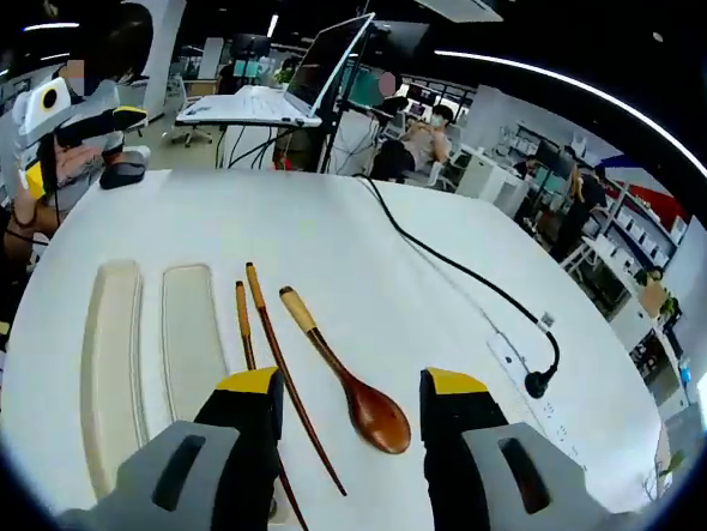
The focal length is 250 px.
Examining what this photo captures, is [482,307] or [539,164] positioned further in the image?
[539,164]

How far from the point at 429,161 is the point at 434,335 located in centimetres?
213.2

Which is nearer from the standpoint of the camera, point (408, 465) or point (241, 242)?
point (408, 465)

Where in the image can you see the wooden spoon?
[342,376]

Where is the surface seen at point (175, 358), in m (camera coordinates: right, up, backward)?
(-0.139, -0.075, -0.153)

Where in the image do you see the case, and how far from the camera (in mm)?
(191, 351), 163 mm

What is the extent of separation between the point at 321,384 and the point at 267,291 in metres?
0.105

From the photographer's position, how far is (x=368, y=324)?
246mm

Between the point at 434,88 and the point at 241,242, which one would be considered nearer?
the point at 241,242

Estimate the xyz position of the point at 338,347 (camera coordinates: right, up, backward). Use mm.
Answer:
(-13, -72, -216)

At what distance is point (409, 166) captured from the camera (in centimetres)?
198.4

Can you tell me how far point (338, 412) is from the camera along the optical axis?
0.553 feet

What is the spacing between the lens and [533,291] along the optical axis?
40.9 centimetres

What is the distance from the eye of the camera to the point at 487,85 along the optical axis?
12.184 feet

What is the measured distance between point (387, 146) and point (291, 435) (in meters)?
2.092

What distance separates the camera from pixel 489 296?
349 millimetres

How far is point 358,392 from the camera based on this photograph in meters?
0.179

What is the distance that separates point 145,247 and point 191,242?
0.199ft

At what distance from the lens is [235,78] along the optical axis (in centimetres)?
263.6
